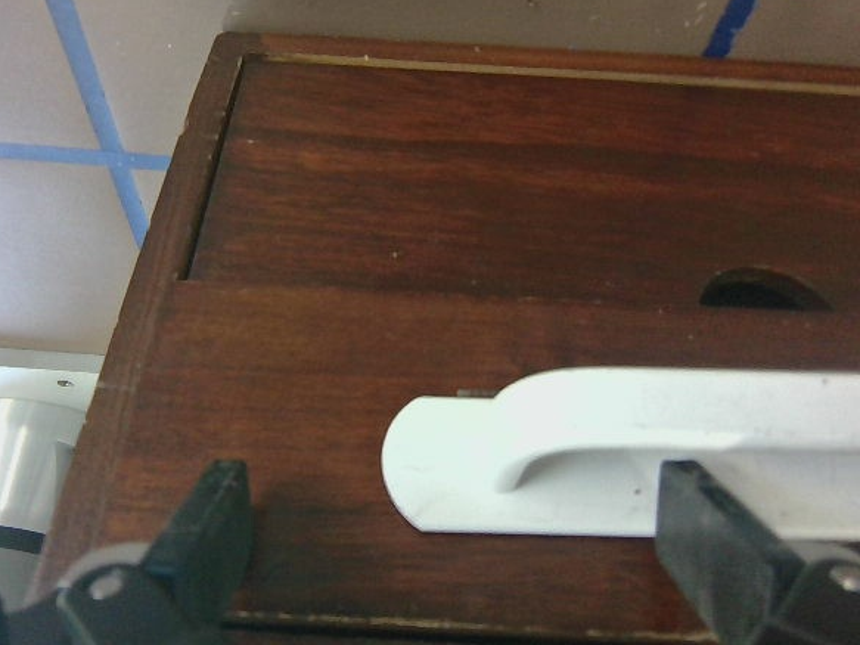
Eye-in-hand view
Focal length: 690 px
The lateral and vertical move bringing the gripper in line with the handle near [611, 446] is 0.03m to the right and 0.01m up.
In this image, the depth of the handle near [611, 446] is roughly 0.13m.
